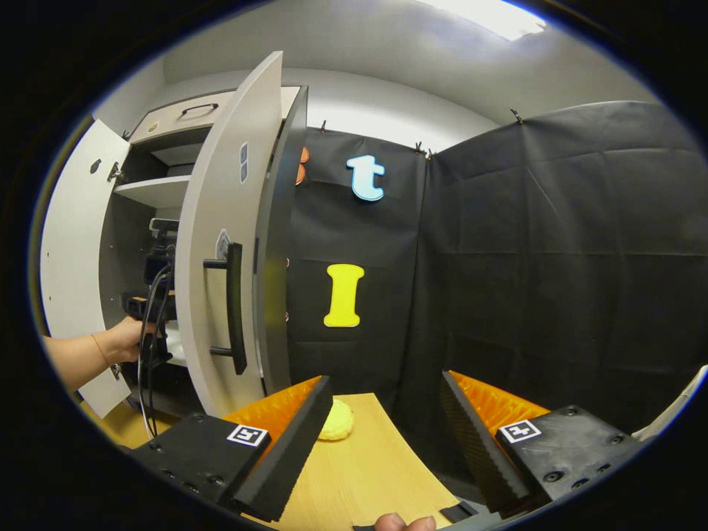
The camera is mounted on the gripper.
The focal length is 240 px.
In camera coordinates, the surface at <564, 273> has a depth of 51 cm.
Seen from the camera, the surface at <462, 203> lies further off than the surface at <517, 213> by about 28 cm.
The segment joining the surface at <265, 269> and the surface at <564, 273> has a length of 81 cm.
